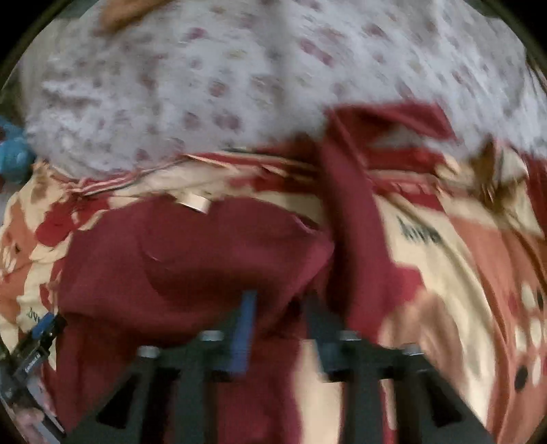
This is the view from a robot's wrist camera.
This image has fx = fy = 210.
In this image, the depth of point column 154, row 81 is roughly 22.0 cm.
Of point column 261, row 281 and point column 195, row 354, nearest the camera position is point column 195, row 354.
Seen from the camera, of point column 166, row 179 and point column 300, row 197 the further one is point column 166, row 179.
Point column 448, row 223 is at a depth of 17.5 cm.
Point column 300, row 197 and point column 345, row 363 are 17.4 cm apart.
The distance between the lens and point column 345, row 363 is 6.7 cm.
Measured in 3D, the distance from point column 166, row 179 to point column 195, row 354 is 27.0 cm.
